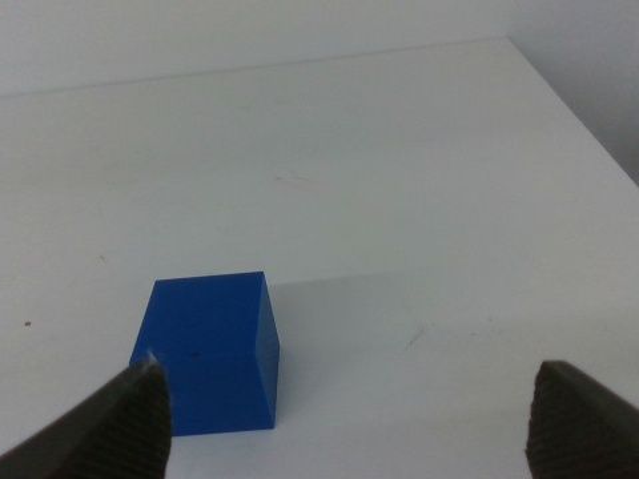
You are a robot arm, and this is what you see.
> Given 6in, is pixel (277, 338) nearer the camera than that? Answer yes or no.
no
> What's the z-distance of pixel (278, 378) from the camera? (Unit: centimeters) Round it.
30cm
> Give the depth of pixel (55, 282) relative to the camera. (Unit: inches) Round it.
15in
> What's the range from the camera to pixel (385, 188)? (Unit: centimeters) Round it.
42cm
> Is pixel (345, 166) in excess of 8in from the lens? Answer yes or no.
yes
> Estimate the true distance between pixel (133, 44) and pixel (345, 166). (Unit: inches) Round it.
11in
